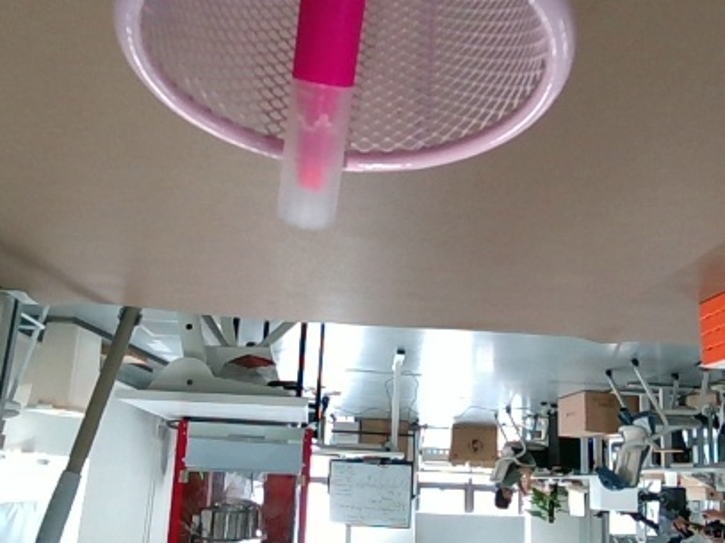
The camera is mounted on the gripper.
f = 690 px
1. i need the depth for the spot at (48,72)
Answer in meters.
~0.317 metres
2. how far between the pink marker located at (321,48) and the pink cup located at (186,77)
Answer in meters.
~0.030 metres
3. please estimate depth for the pink cup located at (186,77)
Answer in meters.
~0.152 metres
4. What distance separates the spot at (558,276) from the spot at (314,56) in meters?
~0.453 metres
5. distance from camera to the spot at (223,232) in meters?
~0.503 metres
6. Would you say the pink marker located at (321,48) lies more than 0.3 metres from where the camera is? Yes or no?
no
7. Please tell me the depth of the spot at (314,56) as seen from the camera. Answer in meters.
~0.154 metres
